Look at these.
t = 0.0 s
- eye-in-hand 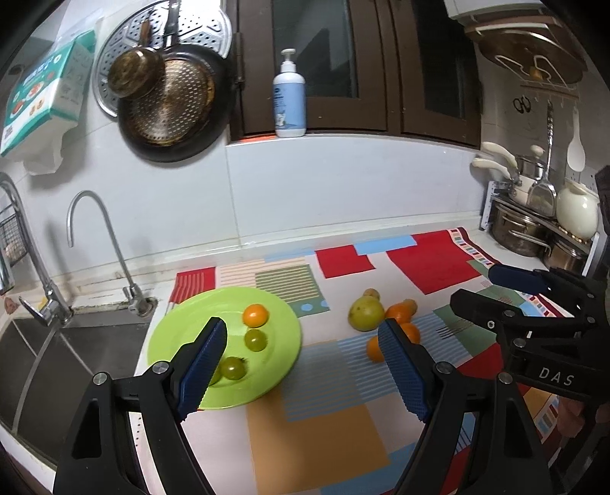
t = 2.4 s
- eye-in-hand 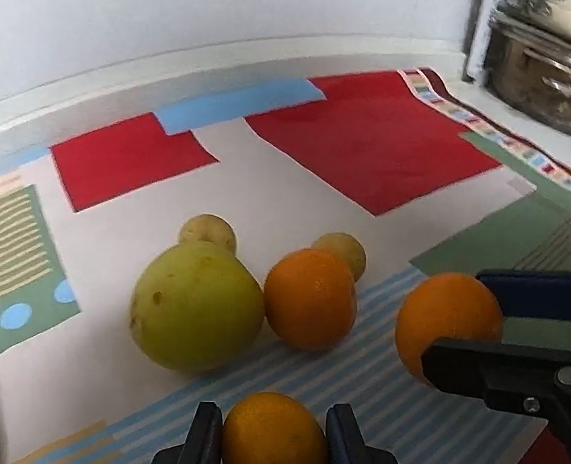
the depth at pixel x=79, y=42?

about 10.7 in

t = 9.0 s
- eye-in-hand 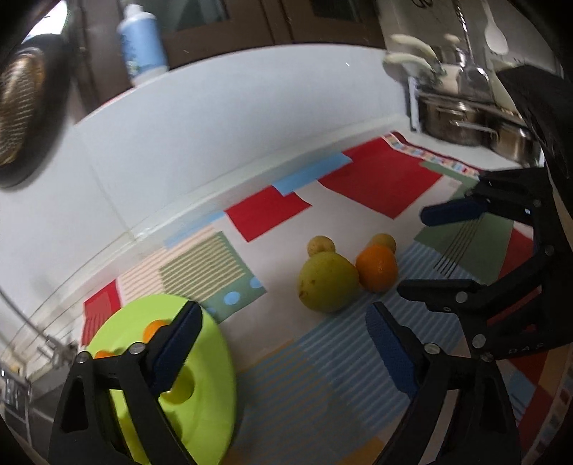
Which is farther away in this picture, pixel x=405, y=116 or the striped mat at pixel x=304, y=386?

pixel x=405, y=116

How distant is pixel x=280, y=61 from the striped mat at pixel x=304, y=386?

about 16.9 in

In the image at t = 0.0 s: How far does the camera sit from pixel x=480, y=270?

about 16.1 in

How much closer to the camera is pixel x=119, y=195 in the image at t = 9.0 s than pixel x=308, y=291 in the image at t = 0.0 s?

6.1 in

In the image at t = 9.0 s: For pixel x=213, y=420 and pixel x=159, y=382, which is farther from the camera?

pixel x=213, y=420

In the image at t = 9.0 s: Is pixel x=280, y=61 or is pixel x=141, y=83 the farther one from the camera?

pixel x=280, y=61

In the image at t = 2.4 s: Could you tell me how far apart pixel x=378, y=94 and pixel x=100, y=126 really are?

about 10.6 in

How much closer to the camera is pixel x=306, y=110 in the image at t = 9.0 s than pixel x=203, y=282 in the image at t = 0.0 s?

3.1 in

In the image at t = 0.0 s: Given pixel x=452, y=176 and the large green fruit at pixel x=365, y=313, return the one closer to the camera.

the large green fruit at pixel x=365, y=313

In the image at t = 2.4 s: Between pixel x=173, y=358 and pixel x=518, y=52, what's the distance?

about 22.8 in

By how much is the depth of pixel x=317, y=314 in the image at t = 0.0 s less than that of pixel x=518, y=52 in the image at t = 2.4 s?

4.8 in

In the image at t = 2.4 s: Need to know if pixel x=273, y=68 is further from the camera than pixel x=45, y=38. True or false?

true

